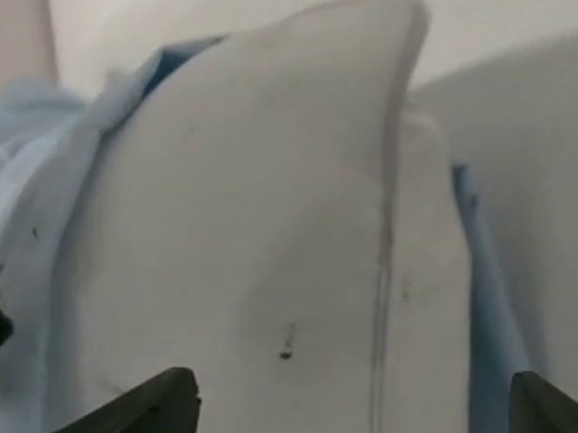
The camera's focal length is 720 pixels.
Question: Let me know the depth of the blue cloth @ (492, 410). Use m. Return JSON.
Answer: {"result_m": 0.256}

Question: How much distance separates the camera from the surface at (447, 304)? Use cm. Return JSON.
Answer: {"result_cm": 19.1}

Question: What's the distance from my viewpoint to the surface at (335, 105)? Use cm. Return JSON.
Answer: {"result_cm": 17.0}

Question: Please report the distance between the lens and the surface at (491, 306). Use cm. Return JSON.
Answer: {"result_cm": 25.9}

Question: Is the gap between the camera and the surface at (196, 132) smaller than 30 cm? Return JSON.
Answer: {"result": true}

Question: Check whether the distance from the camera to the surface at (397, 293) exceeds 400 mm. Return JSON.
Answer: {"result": false}

